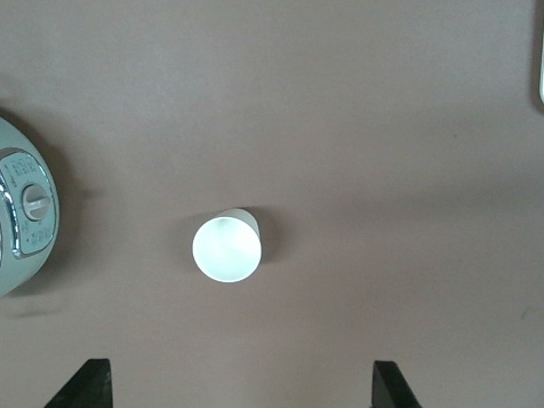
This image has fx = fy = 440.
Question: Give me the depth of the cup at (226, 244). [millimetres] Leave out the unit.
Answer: 488

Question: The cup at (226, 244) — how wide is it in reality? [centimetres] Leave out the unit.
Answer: 7.7

